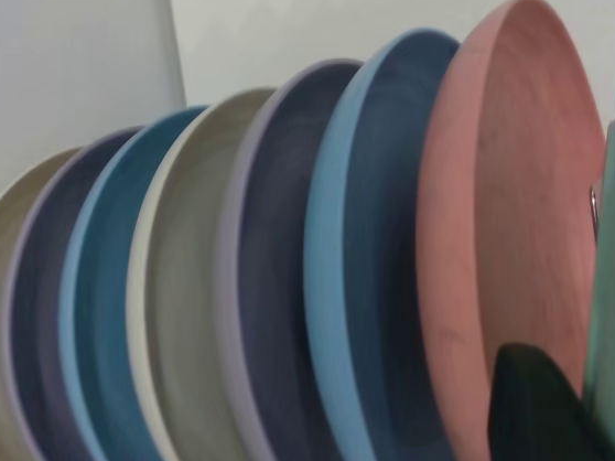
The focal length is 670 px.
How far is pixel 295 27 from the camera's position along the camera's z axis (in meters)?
0.437

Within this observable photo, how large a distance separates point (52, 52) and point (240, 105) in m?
0.328

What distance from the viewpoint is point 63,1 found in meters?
0.531

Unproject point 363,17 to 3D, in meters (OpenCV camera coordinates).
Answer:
(0.034, -0.129, 0.412)

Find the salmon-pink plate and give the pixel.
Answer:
[514,255]

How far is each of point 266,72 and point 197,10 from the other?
0.239 ft

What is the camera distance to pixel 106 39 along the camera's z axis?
0.519 meters

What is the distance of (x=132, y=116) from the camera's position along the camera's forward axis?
1.693 ft

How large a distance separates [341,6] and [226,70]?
9.6 cm

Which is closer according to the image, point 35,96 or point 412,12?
point 412,12

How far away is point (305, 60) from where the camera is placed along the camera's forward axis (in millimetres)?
438

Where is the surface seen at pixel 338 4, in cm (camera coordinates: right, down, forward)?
(1.9, -13.9, 42.0)

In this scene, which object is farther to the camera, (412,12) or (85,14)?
(85,14)

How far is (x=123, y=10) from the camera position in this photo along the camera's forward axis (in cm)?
51.0

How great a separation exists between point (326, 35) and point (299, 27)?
2.1cm

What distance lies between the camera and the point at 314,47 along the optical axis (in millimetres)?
433

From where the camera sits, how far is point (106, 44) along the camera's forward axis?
0.520 m
